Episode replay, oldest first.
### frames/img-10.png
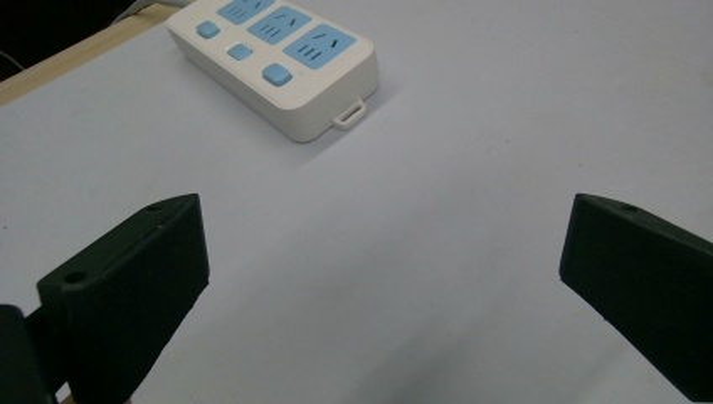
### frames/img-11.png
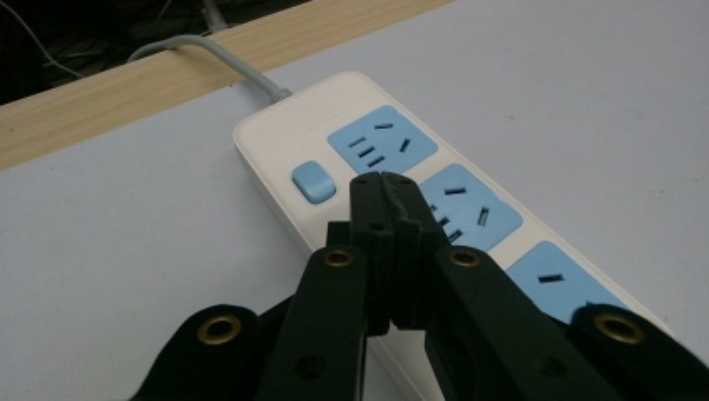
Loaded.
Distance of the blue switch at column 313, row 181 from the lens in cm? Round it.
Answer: Looks like 14 centimetres.
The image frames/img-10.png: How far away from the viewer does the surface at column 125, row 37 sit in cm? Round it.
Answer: Depth: 37 centimetres.
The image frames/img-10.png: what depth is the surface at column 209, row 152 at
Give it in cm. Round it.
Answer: It's about 23 centimetres away.
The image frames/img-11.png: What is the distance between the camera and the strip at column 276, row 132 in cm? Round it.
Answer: Roughly 15 centimetres from the viewpoint.
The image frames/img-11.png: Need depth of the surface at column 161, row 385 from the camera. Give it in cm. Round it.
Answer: Close to 5 centimetres.
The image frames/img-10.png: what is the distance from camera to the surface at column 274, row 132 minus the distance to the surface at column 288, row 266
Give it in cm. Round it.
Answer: The gap is 5 centimetres.
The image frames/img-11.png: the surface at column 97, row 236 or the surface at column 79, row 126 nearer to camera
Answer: It's the surface at column 97, row 236.
